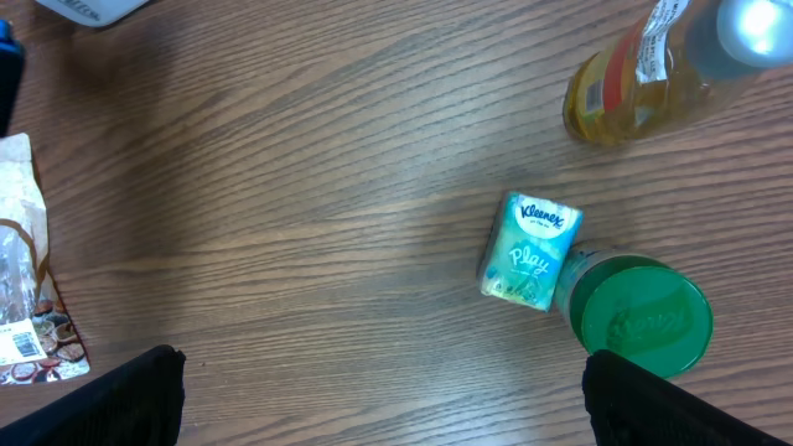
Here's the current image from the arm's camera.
If your gaze crosses the photo side to side and lands on the yellow bottle at (x=689, y=56) earlier than the green packet at (x=535, y=227), which edge is it heading toward, right or left? left
With scissors working up from the picture's bottom, which of the green packet at (x=535, y=227) or the yellow bottle at (x=689, y=56) do they reach first? the green packet
Viewed from the camera, which direction does the green packet at (x=535, y=227) move if it trades places with the yellow bottle at (x=689, y=56): right or left? right
With a dark bar growing down from the image's top, would the green packet at (x=535, y=227) stay uncovered longer than the green-lidded jar? no
Rotate the picture 90 degrees clockwise: which edge, bottom or top, is the green-lidded jar now closer to? bottom
